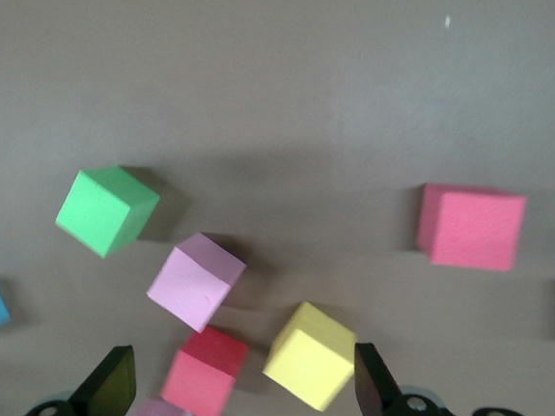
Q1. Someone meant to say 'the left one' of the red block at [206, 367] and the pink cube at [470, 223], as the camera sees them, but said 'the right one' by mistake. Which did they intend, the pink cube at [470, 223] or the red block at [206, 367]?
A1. the red block

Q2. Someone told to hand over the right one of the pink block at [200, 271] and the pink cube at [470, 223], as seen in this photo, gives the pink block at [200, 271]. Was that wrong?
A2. yes

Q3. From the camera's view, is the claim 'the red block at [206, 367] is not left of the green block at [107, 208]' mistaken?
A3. no

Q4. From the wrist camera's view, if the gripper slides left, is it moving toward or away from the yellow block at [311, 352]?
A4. away from

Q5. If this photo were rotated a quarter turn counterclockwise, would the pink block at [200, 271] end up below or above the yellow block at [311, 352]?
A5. below

